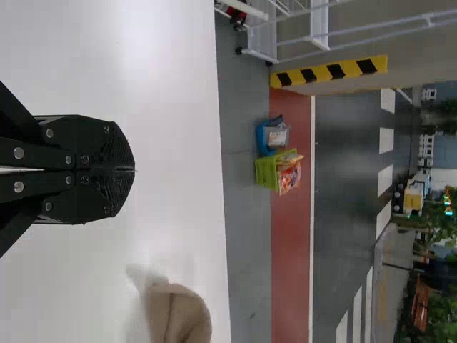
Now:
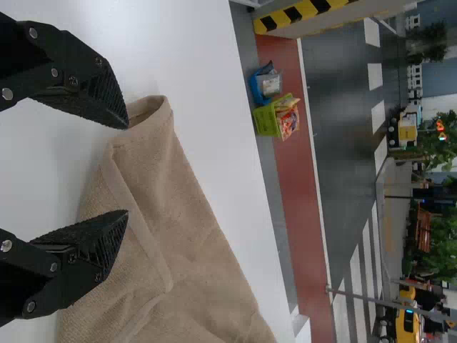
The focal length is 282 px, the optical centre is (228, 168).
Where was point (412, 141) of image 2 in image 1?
[417, 211]
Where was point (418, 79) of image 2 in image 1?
[429, 149]
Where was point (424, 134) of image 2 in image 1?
[430, 205]
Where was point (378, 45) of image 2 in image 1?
[392, 111]
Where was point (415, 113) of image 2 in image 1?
[423, 183]
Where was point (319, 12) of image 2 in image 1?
[334, 78]
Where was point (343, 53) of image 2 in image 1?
[356, 115]
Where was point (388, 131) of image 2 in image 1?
[393, 196]
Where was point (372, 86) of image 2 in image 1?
[382, 150]
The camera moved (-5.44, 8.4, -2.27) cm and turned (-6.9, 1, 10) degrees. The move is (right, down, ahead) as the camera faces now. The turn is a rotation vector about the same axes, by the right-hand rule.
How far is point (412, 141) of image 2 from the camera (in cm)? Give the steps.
In image 1: (417, 211)
Lens distortion: small
Without the rotation = (417, 211) rotated by (6.9, -1, -10) degrees = (411, 144)
Shift in y = 144 − 141 = 3 px, too small to triangulate
Estimated depth ≈ 758.5 cm
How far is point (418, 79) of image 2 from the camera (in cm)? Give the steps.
In image 1: (429, 149)
Lens distortion: small
Without the rotation = (429, 149) rotated by (6.9, -1, -10) degrees = (417, 80)
Shift in x = 417 − 418 = -1 px, too small to triangulate
Estimated depth ≈ 1165.9 cm
